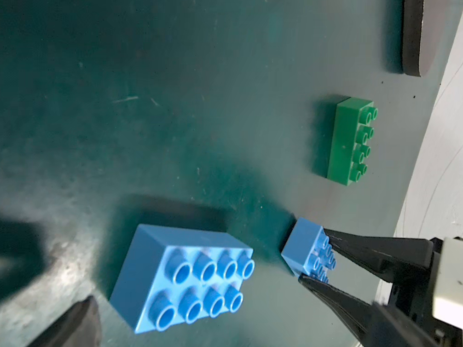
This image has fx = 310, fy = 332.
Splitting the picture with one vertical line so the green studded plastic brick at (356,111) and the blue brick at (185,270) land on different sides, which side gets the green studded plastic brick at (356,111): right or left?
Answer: right
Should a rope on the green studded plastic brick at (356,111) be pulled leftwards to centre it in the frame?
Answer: yes
